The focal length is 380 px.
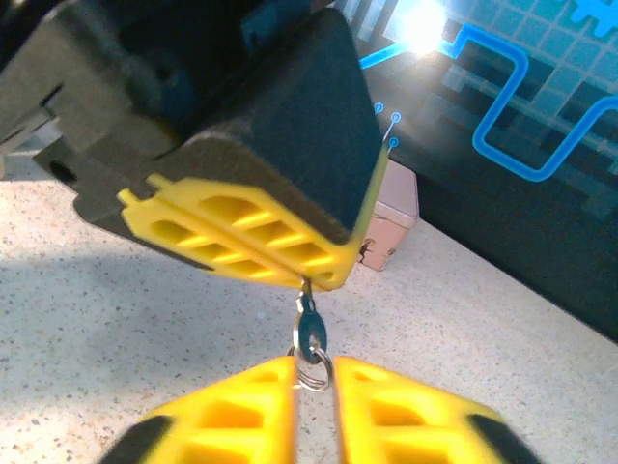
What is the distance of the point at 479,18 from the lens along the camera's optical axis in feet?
1.853

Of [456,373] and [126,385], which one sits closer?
[126,385]

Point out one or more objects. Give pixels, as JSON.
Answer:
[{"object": "key ring", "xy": [312, 371]}]

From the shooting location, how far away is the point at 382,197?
0.443 meters

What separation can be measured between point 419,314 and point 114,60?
0.435 meters

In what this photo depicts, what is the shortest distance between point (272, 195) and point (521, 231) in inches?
25.97

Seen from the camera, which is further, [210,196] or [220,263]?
[220,263]

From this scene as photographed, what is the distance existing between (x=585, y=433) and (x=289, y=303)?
333 mm

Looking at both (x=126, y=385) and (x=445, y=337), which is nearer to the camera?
(x=126, y=385)

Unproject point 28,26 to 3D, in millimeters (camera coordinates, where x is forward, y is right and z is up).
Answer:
(52, -39, 29)

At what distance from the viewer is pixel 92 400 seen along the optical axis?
0.231 metres

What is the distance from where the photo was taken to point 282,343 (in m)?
0.326

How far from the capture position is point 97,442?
214mm

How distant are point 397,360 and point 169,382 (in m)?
0.210

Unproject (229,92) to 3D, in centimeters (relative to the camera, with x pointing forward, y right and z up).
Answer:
(6.5, -1.4, 2.5)

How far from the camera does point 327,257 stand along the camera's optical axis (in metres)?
0.086

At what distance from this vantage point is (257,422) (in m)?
0.073

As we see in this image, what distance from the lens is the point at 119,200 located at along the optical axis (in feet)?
0.252
